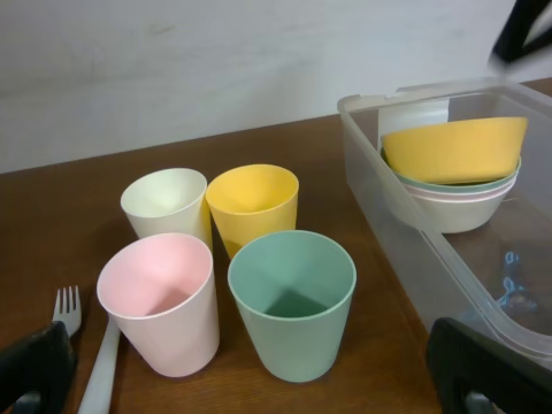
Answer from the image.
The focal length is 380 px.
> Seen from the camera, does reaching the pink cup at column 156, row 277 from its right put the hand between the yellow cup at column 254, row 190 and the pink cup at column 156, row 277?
yes
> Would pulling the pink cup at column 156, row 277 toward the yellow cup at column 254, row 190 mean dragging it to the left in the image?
no
